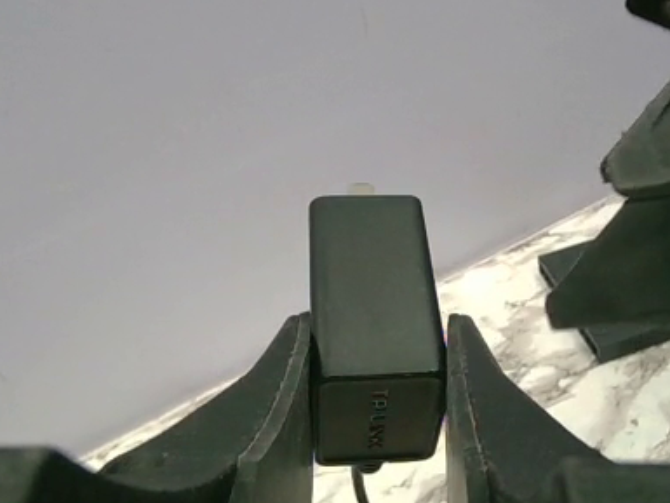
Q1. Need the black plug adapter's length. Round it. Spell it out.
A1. Six centimetres.

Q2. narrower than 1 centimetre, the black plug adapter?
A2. No.

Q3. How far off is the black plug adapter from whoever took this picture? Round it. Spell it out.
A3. Thirteen centimetres.

